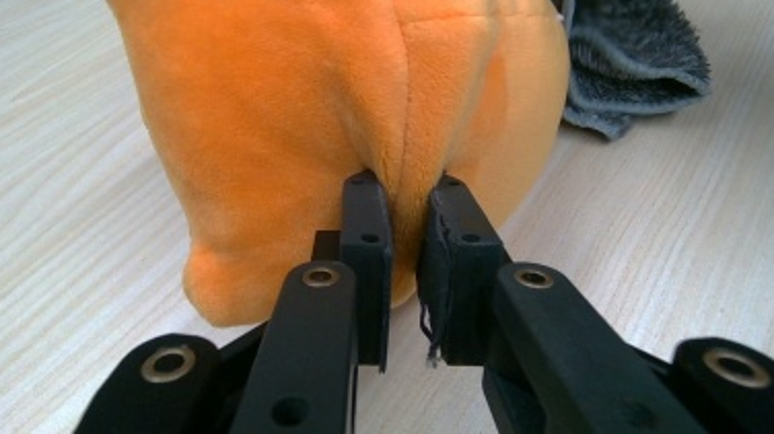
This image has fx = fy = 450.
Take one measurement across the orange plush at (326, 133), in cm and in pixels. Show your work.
Actual size ≈ 10.4 cm
Edges: (151, 133), (554, 133)
Size in the image = 554 - 151 = 403 px
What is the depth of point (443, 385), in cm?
13.8
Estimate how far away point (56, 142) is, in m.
0.21
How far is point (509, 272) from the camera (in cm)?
7.2
